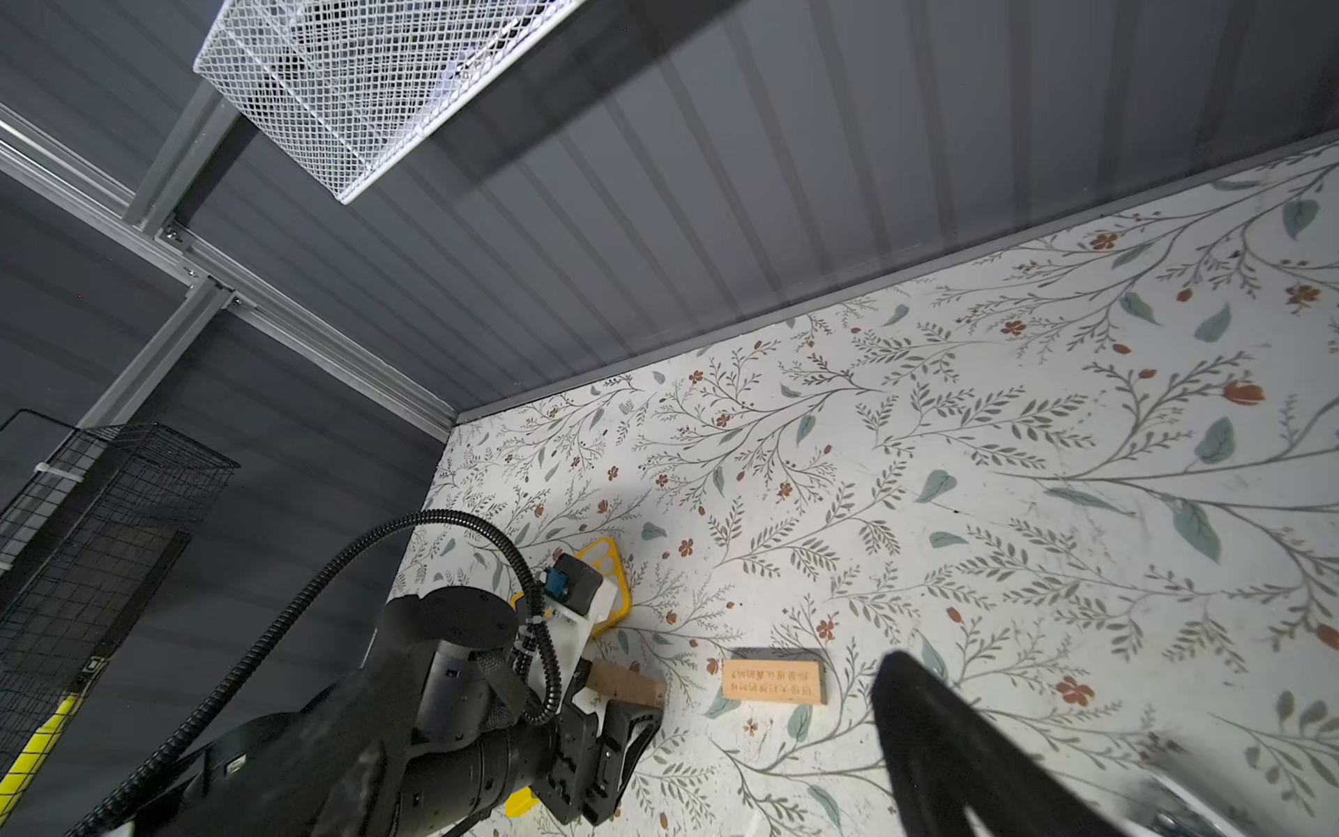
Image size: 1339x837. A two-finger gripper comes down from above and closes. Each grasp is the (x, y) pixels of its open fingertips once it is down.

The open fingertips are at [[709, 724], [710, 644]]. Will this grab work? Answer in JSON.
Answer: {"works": false, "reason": "misses"}

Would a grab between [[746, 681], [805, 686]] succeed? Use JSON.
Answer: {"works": false, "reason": "too_narrow"}

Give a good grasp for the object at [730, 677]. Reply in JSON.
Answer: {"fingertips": [[773, 648], [776, 722]]}

